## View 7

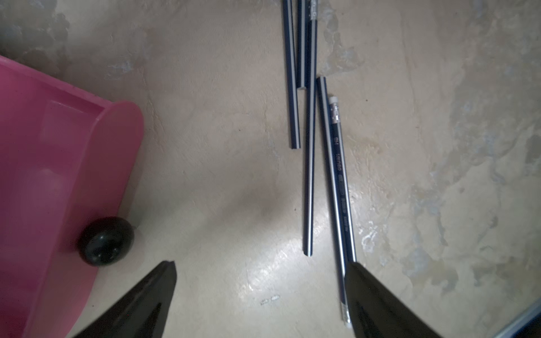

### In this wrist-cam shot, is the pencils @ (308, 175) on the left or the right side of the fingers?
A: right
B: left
A

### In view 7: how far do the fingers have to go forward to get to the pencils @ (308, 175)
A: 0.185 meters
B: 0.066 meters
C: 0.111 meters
B

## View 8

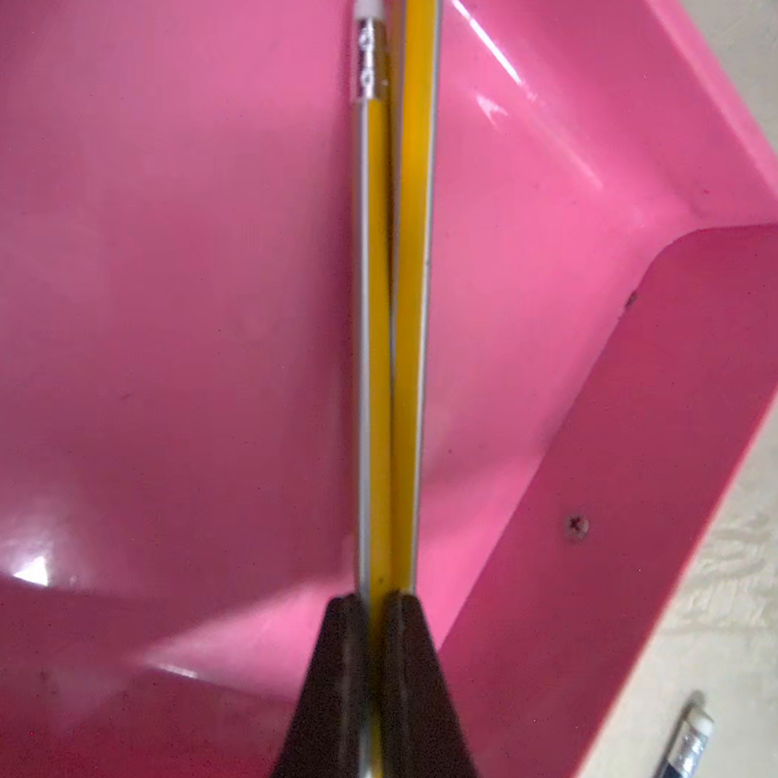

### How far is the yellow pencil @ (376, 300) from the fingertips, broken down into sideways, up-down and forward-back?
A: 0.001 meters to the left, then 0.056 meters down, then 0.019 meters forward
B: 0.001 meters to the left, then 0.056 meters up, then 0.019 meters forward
B

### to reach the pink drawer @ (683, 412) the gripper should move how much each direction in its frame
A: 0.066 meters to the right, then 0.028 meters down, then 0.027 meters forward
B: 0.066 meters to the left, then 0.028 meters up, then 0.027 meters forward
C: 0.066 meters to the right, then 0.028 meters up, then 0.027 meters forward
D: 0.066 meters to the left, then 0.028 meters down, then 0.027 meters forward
C

